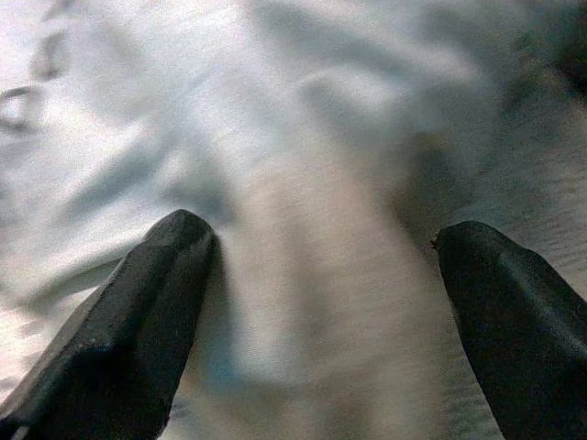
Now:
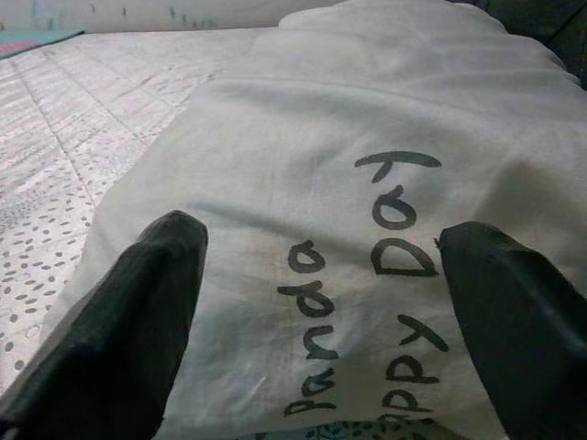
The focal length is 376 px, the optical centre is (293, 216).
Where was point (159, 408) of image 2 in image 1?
on the gripper
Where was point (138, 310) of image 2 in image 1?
on the gripper
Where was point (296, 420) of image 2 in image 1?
out of view
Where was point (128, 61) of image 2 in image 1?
out of view
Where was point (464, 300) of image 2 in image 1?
on the gripper
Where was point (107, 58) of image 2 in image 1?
out of view
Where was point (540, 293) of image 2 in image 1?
on the gripper
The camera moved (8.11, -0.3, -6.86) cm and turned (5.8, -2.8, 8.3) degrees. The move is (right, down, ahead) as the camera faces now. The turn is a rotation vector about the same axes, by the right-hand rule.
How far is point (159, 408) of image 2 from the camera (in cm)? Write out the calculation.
Match in image 1: it moves with the camera, so can't triangulate
Depth by eye ≈ 7.2 cm
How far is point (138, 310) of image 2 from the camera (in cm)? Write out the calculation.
Match in image 1: it moves with the camera, so can't triangulate
Depth by eye ≈ 6.1 cm
